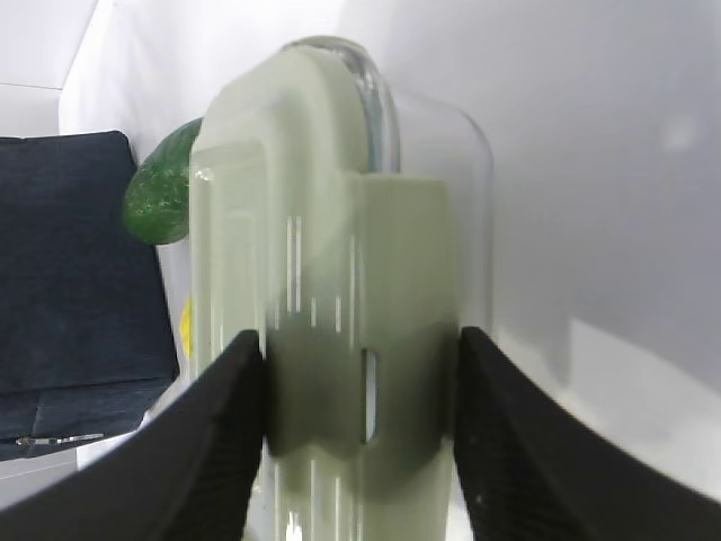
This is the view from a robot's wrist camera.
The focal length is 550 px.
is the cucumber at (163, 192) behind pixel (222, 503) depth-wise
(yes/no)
yes
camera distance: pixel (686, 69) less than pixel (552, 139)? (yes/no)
yes
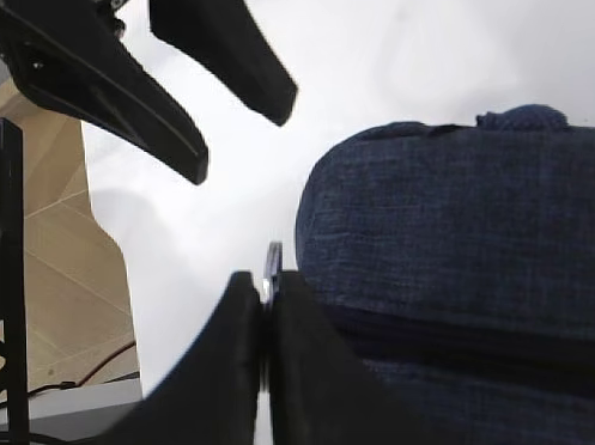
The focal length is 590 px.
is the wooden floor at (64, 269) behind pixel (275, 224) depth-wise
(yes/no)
yes
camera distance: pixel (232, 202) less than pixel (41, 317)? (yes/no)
yes
